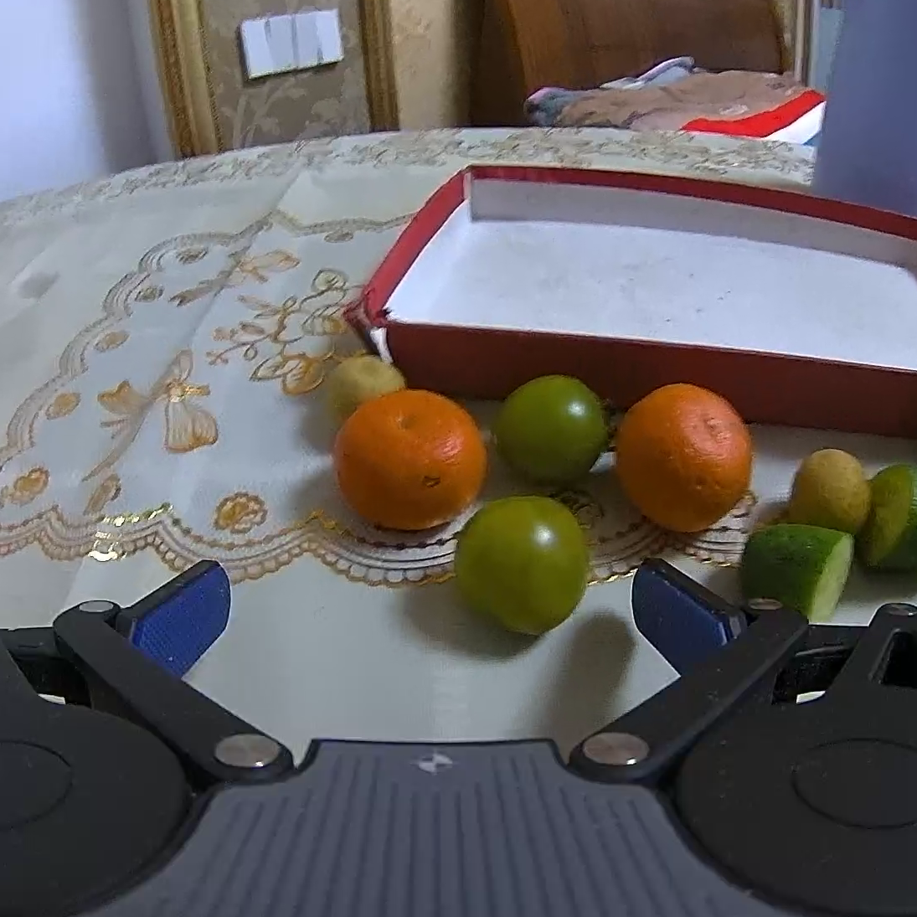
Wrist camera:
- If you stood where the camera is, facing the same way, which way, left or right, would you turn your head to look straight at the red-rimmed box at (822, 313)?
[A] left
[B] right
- B
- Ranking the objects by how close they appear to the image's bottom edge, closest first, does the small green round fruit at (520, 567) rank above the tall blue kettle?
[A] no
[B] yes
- B
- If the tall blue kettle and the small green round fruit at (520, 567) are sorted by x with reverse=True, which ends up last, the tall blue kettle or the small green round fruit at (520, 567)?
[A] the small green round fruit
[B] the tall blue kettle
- A
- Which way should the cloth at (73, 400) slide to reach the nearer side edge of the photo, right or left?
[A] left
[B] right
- A
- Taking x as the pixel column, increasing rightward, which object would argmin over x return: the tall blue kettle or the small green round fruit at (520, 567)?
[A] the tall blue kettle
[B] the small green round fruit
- B
